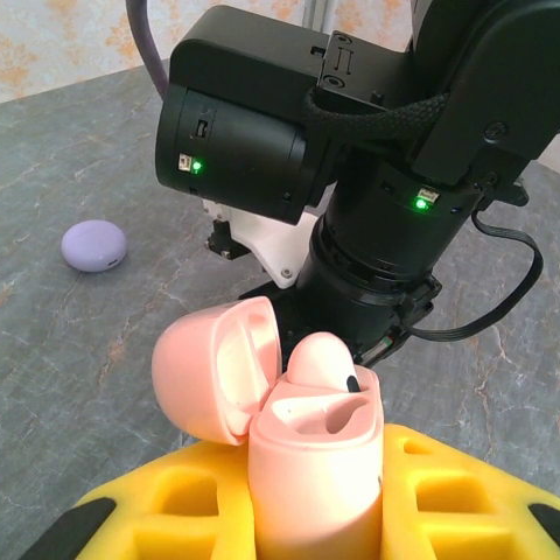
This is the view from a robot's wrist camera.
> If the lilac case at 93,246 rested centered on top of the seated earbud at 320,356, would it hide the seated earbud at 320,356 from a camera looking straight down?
yes
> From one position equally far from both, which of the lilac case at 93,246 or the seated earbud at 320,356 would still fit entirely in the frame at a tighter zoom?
the seated earbud
